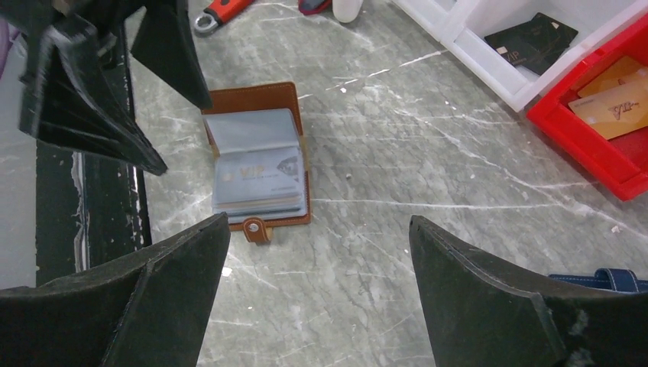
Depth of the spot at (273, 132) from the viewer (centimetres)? 35.5
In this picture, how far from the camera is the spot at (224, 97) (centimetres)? 33.8
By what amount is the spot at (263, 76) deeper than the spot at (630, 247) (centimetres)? 10.6
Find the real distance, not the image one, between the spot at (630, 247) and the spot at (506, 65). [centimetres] 21.3
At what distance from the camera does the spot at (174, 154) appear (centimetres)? 39.0
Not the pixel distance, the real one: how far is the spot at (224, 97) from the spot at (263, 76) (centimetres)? 9.6
